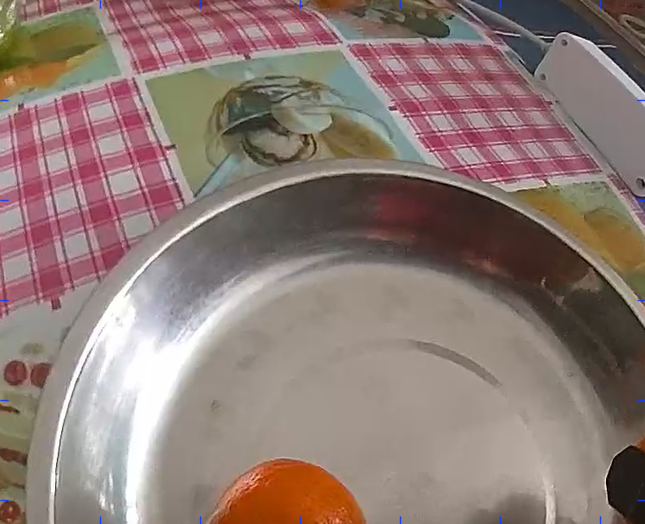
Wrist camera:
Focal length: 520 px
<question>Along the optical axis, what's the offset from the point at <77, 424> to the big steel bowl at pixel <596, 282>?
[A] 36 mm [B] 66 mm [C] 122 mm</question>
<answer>[B] 66 mm</answer>
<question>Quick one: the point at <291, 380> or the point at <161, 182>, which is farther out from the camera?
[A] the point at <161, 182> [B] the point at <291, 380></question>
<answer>[A] the point at <161, 182></answer>
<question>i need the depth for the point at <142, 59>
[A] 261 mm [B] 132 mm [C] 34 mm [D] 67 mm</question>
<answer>[A] 261 mm</answer>
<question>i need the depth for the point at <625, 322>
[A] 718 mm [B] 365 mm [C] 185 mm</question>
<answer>[C] 185 mm</answer>
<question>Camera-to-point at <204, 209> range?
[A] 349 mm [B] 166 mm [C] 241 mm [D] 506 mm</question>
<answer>[B] 166 mm</answer>
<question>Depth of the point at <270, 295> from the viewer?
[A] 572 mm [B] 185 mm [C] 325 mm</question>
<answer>[B] 185 mm</answer>
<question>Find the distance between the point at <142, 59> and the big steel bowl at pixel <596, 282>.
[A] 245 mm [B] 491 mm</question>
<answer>[A] 245 mm</answer>
